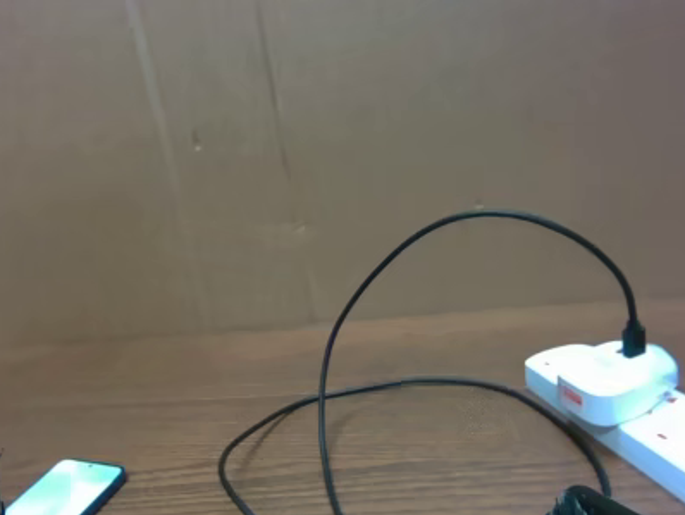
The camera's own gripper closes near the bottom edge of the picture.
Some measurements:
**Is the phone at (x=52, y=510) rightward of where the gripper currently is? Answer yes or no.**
no

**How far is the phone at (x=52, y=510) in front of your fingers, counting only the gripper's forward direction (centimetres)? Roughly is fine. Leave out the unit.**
25

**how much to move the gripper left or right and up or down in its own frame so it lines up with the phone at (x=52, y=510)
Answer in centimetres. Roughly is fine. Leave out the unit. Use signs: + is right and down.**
[-18, 24]

